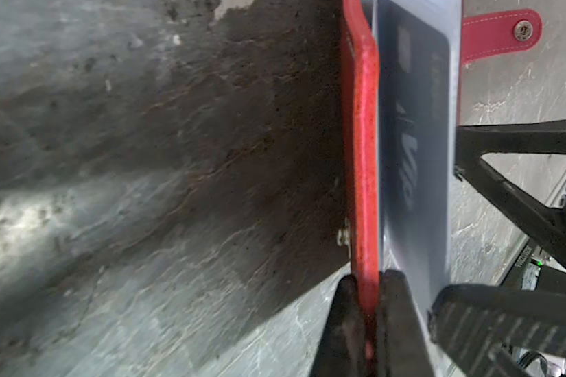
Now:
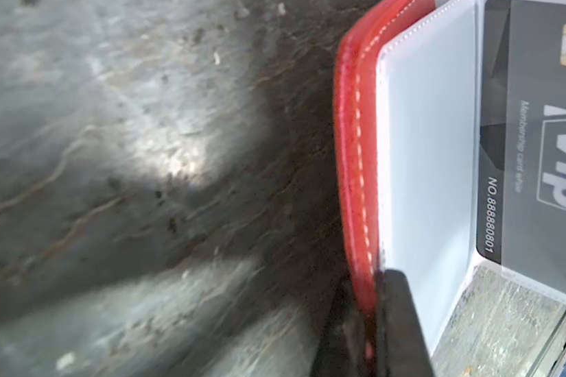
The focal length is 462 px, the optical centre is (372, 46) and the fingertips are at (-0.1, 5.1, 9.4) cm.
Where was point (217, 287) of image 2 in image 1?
[102, 305]
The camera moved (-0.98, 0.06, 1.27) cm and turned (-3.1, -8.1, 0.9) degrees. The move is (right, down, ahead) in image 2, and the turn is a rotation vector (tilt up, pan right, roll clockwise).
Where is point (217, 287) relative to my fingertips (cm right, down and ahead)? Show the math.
In image 1: (102, 305)
Lens distortion: small, but non-square pixels can throw off triangulation
Depth ≈ 8.6 cm
Right of the camera ≈ -2.9 cm
Down from the camera ≈ 4.2 cm
From the fingertips = (right, down, depth) - fingertips = (-2.9, 4.2, 8.6) - (-0.1, 5.1, 9.4) = (-2.8, -0.9, -0.8) cm
Between the fingers? maybe
